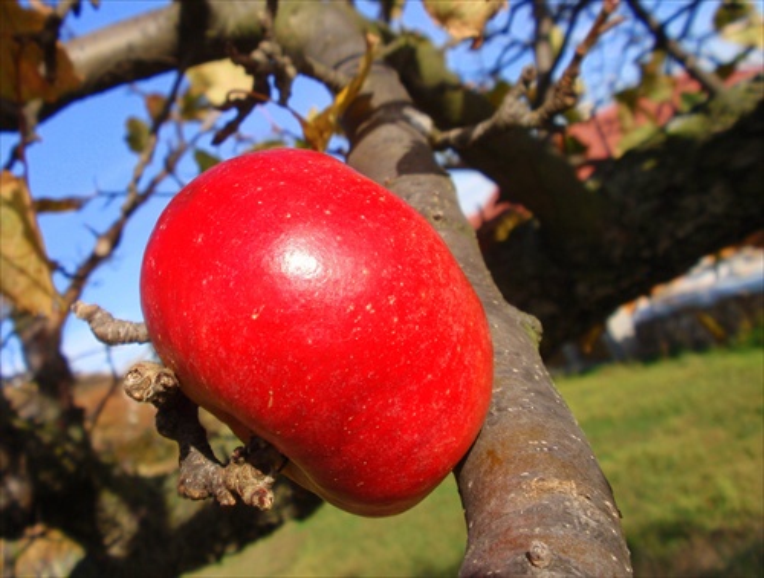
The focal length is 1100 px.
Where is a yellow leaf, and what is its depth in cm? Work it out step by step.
Pixel: (339, 104)
Opposite edges: (310, 146), (378, 38)
Span in pixels = sqrt((378 - 310)^2 + (146 - 38)^2) = 128 px
Actual span ≈ 3.7 cm
Distance from the camera = focal length * actual span / span in pixels = 1100 * 3.7 / 128 = 31.8 cm
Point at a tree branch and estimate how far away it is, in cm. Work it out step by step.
Pixel: (197, 444)
Opposite edges: (130, 369), (258, 508)
Span in pixels = sqrt((258 - 130)^2 + (508 - 369)^2) = 189 px
Actual span ≈ 4.0 cm
Distance from the camera = focal length * actual span / span in pixels = 1100 * 4.0 / 189 = 23.3 cm
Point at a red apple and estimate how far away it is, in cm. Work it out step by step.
Pixel: (321, 324)
Opposite edges: (187, 187), (453, 465)
Span in pixels = sqrt((453 - 187)^2 + (465 - 187)^2) = 385 px
Actual span ≈ 7.9 cm
Distance from the camera = focal length * actual span / span in pixels = 1100 * 7.9 / 385 = 22.6 cm
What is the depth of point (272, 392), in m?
0.22
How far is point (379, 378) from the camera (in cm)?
22.0
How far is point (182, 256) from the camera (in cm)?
23.0
